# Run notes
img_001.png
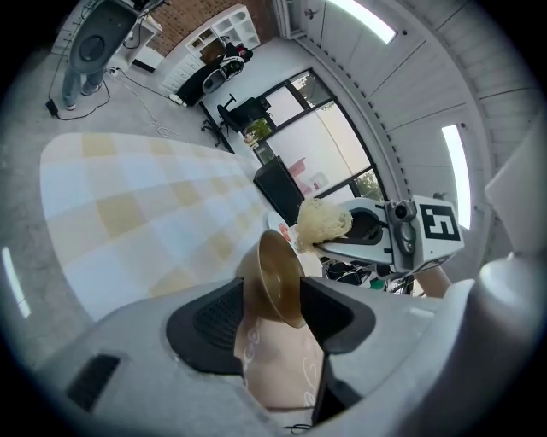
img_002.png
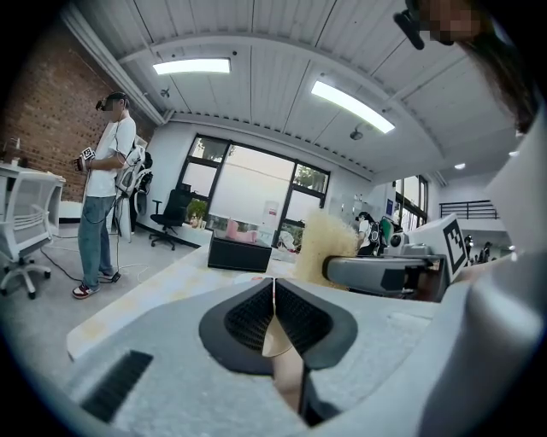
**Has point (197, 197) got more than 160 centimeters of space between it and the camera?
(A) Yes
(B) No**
(A) Yes

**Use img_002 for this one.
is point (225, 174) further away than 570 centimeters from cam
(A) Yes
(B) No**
(B) No

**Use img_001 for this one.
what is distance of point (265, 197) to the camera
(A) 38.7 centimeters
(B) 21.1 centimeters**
(A) 38.7 centimeters

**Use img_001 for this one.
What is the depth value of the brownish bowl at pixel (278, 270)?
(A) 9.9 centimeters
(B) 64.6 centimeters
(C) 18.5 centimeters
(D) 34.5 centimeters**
(C) 18.5 centimeters

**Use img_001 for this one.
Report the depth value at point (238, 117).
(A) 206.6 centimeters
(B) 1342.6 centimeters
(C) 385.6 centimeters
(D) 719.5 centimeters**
(A) 206.6 centimeters

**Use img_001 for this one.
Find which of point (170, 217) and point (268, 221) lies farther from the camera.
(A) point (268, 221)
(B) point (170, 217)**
(A) point (268, 221)

